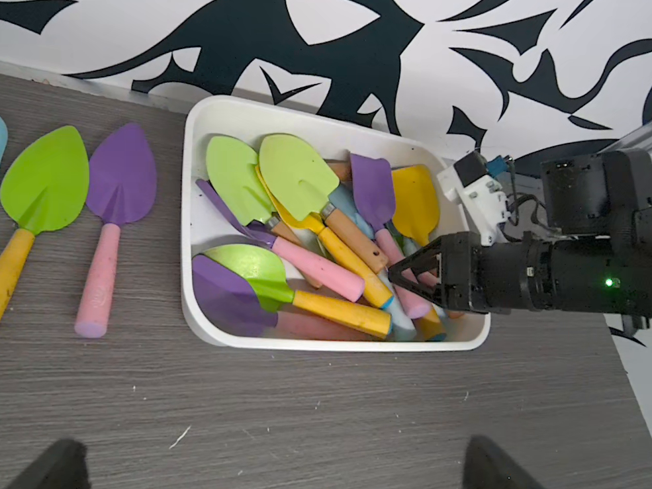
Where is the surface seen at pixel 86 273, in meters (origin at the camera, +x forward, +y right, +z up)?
(0.387, -0.224, -0.025)

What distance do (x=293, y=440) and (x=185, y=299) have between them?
0.569 ft

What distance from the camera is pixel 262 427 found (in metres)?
0.427

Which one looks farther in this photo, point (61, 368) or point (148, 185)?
point (148, 185)

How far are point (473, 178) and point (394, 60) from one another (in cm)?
19.4

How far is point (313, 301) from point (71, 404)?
0.772 feet

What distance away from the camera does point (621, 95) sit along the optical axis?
707 mm

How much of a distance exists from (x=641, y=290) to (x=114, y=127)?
488mm

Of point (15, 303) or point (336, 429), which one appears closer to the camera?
point (15, 303)

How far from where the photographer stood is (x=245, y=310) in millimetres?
440

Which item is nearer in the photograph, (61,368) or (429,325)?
(61,368)

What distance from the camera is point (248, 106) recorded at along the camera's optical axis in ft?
1.519

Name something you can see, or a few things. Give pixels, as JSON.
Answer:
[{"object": "white plastic storage box", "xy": [190, 219]}]

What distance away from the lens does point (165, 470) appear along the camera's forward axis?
14.48 inches

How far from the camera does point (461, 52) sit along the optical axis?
576mm

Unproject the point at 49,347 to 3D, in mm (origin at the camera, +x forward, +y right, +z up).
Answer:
(351, -235, -82)

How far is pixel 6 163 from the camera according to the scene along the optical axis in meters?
0.382

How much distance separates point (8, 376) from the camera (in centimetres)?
32.9
